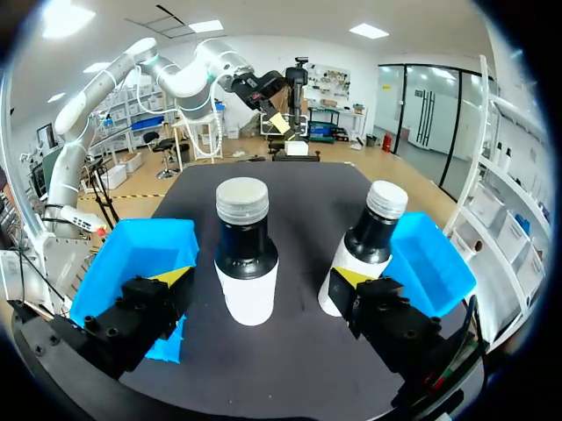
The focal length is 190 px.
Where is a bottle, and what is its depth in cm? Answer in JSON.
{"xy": [247, 258], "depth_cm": 14.8}
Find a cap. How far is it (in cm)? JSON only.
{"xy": [242, 197], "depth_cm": 12.6}
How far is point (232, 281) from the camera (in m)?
0.153
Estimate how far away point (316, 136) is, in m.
3.760
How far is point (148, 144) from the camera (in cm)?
211.9
